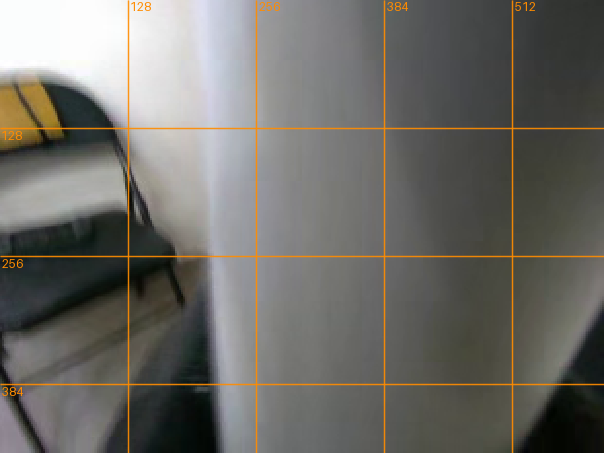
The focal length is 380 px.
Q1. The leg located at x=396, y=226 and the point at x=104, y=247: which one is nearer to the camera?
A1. The nearer one is the leg located at x=396, y=226.

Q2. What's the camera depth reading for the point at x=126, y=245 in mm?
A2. Roughly 869 millimetres from the viewpoint.

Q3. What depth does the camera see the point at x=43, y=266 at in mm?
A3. The camera is 807 millimetres from the point at x=43, y=266.

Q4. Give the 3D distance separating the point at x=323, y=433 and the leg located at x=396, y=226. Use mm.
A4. I get 36 millimetres.

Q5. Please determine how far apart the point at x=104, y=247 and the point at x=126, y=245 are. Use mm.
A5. About 48 millimetres.

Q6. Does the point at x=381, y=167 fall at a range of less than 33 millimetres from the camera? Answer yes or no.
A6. no

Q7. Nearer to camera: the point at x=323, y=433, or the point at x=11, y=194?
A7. Closer: the point at x=323, y=433

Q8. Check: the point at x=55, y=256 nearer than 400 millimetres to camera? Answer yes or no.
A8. no

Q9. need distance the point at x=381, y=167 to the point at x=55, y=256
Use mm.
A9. It comes to 958 millimetres.

